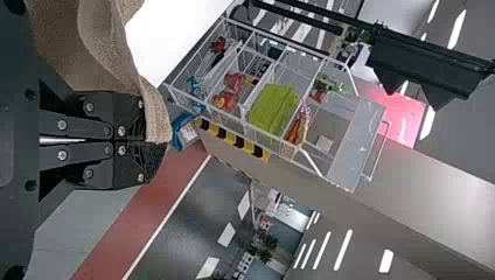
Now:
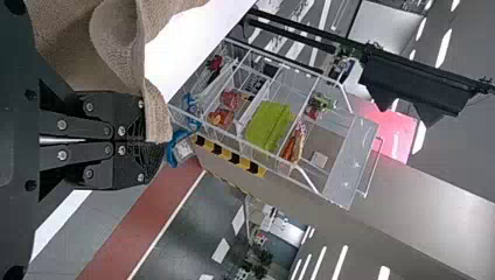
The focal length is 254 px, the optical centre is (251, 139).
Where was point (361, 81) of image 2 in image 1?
[368, 63]
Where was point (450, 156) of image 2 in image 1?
[458, 142]
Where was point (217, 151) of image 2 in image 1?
[222, 134]
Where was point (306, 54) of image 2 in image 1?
[313, 36]
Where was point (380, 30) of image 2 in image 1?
[390, 12]
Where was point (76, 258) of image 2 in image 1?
[86, 238]
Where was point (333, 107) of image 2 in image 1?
[339, 90]
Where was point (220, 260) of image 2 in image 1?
[225, 244]
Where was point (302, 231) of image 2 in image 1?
[307, 217]
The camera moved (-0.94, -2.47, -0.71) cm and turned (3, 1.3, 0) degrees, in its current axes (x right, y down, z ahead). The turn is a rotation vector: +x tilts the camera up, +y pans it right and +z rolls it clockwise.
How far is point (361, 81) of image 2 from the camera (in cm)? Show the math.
In image 1: (368, 63)
Lens distortion: small
Without the rotation = (368, 63) rotated by (-3, -1.3, 0) degrees = (360, 78)
Disparity in y = 78 − 81 = -3 px, too small to triangulate
Depth ≈ 192.4 cm
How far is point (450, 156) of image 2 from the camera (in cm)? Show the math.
In image 1: (458, 142)
Lens distortion: small
Without the rotation = (458, 142) rotated by (-3, -1.3, 0) degrees = (449, 155)
Disparity in x = 449 − 450 = -1 px, too small to triangulate
Depth ≈ 396.5 cm
